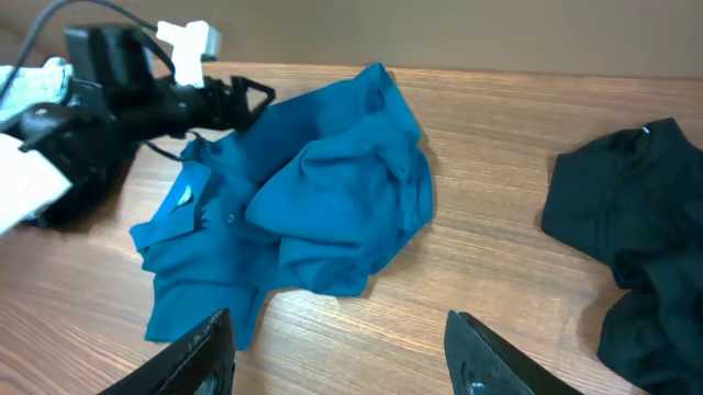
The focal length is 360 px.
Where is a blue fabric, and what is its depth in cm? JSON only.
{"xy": [297, 206], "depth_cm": 42.4}
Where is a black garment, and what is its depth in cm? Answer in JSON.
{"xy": [623, 207], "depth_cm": 37.2}
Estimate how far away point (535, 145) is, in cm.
44.7
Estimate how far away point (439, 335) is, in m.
0.41
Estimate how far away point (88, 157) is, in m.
0.34
